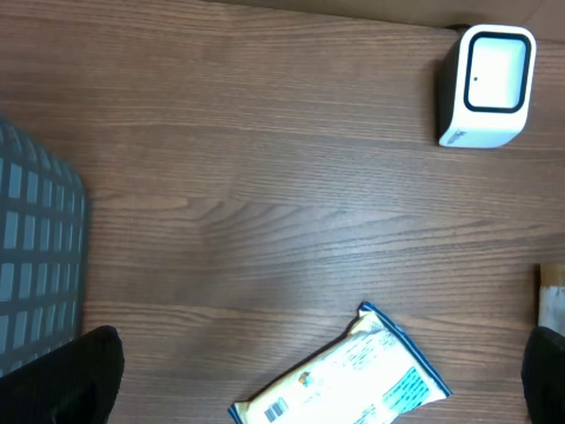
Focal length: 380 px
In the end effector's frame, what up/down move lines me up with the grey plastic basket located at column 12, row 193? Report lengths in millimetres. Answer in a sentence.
Go 34 mm down.

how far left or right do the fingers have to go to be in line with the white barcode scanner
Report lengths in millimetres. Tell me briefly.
Probably 186 mm right.

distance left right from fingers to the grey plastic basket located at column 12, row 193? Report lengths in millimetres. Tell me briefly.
Maybe 216 mm left.

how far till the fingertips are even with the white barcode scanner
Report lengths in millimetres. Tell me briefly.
Approximately 372 mm.

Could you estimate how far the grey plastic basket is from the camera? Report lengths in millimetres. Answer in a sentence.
It's about 268 mm away.

